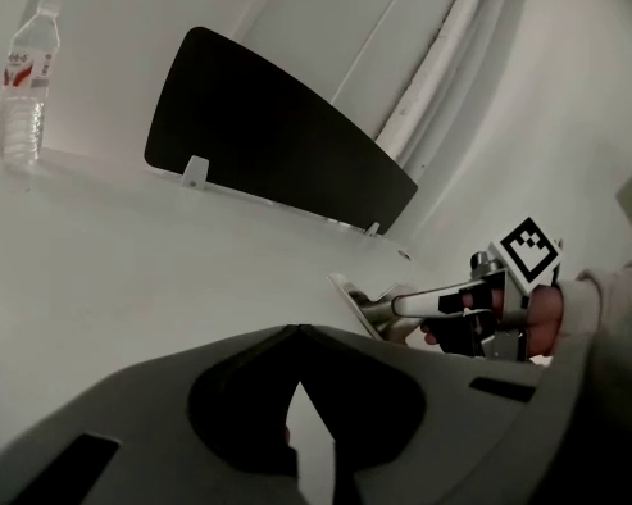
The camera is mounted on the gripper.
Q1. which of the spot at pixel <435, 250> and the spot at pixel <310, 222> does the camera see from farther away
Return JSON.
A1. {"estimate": "spot at pixel <435, 250>"}

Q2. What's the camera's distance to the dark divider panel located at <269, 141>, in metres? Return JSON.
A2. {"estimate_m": 0.327}

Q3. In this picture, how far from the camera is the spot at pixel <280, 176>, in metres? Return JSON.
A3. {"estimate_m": 0.388}

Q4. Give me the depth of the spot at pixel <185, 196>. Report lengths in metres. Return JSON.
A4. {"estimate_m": 0.274}

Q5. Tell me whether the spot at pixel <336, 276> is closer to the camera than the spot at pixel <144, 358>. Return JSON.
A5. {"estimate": false}

